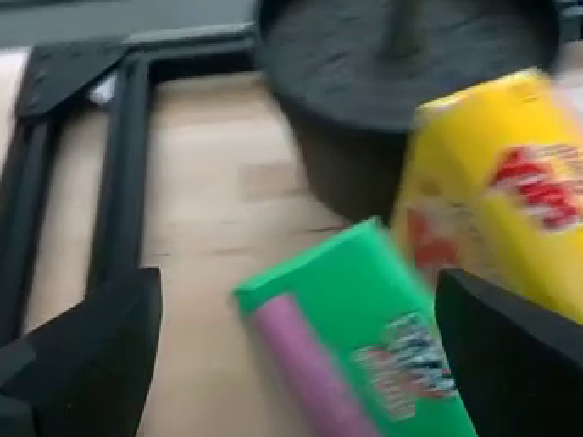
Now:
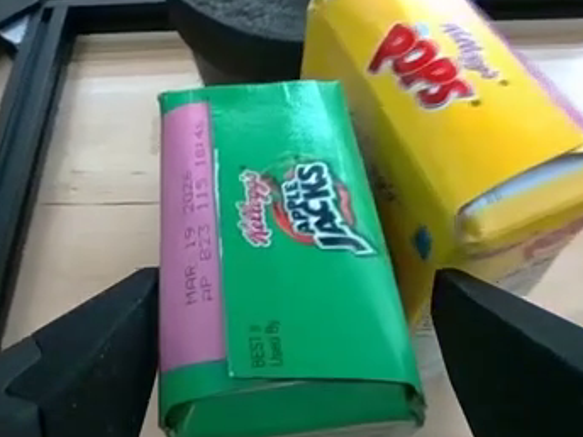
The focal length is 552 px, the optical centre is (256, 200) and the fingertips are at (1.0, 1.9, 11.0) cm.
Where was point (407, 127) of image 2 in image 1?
[530, 247]
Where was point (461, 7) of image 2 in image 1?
[571, 125]
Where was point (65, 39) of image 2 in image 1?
[150, 91]
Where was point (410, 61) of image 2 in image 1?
[528, 185]
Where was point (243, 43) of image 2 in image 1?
[340, 128]
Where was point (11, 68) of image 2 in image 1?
[106, 125]
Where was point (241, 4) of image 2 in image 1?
[333, 79]
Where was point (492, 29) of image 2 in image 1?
out of view
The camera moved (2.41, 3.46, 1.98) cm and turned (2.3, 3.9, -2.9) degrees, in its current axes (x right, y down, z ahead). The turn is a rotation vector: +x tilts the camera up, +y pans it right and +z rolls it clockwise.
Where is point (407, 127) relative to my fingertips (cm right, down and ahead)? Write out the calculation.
Match in image 1: (530, 247)
Lens distortion: small
Without the rotation = (530, 247) rotated by (-2.3, -3.9, 2.9) degrees = (483, 280)
Parallax in y = 280 − 127 = 153 px
Pixels from centre = 280 − 200 = 80 px
Depth = (focal length × move down − pixels from centre × move ahead) ÷ parallax = (552 × 3.46 − 80 × 1.98) ÷ 153 = (1909.92 − 158.4) ÷ 153 = 1751.52 ÷ 153 = 11.4 cm
Right of the camera = (x − centre x) × depth ÷ focal length = (407 − 256) × 11.4 ÷ 552 = 3.1 cm
Down from the camera = (y − centre y) × depth ÷ focal length = (127 − 200) × 11.4 ÷ 552 = -1.5 cm
From the fingertips = (right, down, depth) − fingertips = (3.1, -1.5, 11.4) − (1.0, 1.9, 11.0) = (2.1, -3.4, 0.4) cm
Between the fingers? no
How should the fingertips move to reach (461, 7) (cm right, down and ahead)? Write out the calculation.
Match in image 1: (571, 125)
Lens distortion: small
Without the rotation = (571, 125) rotated by (-2.3, -3.9, 2.9) degrees = (525, 164)
Parallax in y = 164 − 7 = 157 px
Pixels from centre = 164 − 200 = -36 px
Depth = (focal length × move down − pixels from centre × move ahead) ÷ parallax = (552 × 3.46 − (-36) × 1.98) ÷ 157 = (1909.92 − (-71.28)) ÷ 157 = 1981.2 ÷ 157 = 12.6 cm
Right of the camera = (x − centre x) × depth ÷ focal length = (461 − 256) × 12.6 ÷ 552 = 4.7 cm
Down from the camera = (y − centre y) × depth ÷ focal length = (7 − 200) × 12.6 ÷ 552 = -4.4 cm
From the fingertips = (right, down, depth) − fingertips = (4.7, -4.4, 12.6) − (1.0, 1.9, 11.0) = (3.7, -6.3, 1.6) cm
Between the fingers? no
